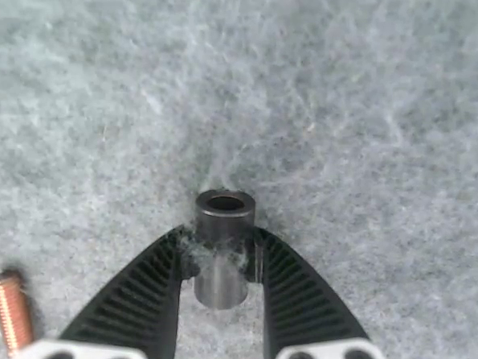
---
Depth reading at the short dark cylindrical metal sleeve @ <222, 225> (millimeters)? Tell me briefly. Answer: Maybe 101 millimetres.
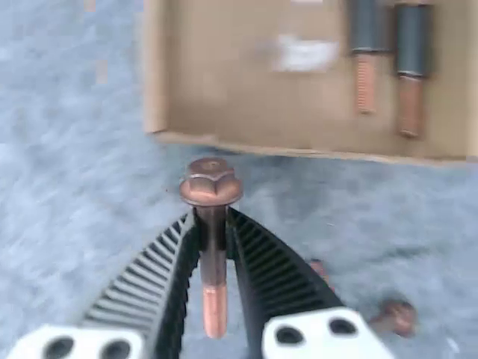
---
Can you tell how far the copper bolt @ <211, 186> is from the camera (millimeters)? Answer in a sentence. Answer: The depth is 109 millimetres.
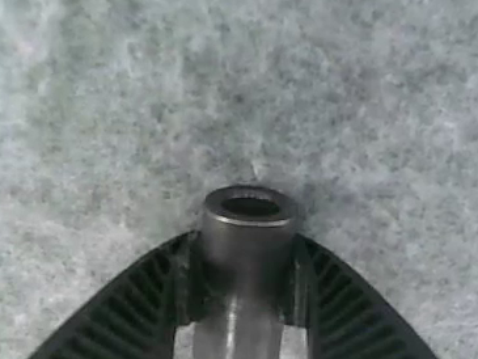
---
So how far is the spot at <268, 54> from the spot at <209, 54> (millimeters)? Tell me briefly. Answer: Roughly 11 millimetres in a straight line.
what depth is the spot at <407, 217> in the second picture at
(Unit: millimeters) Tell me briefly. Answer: Looks like 191 millimetres.
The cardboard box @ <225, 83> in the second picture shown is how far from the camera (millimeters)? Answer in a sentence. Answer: I'd estimate 193 millimetres.
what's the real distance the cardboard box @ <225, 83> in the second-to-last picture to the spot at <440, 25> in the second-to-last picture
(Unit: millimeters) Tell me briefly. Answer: 121 millimetres
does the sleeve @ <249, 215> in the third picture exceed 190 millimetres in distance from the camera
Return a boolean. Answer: false
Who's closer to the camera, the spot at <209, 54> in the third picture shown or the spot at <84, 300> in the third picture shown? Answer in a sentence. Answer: Pretty sure it's the spot at <209, 54> in the third picture shown.
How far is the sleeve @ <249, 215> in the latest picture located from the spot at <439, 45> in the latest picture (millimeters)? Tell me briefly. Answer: 46 millimetres or so.
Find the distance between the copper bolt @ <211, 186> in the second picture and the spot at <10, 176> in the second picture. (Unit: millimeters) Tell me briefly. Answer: Just about 141 millimetres.
